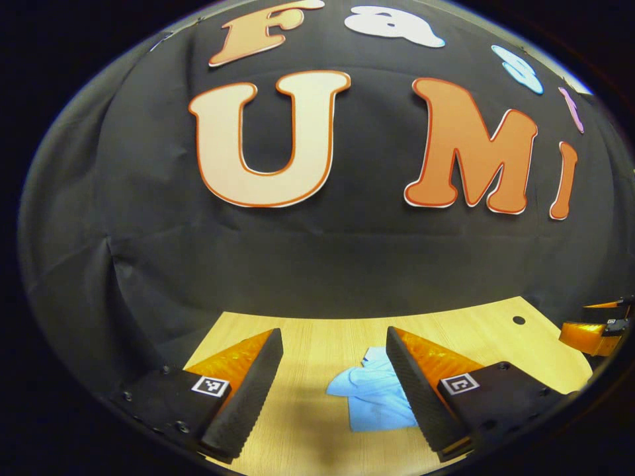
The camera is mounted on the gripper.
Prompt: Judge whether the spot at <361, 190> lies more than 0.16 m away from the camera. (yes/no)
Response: yes

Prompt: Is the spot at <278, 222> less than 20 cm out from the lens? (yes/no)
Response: no

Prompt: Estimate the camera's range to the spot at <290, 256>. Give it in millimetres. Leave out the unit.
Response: 482

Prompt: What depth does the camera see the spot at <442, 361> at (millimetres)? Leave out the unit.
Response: 79

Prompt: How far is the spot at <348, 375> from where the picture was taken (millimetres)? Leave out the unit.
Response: 378

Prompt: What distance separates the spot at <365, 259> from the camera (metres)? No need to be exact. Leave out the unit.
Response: 0.47

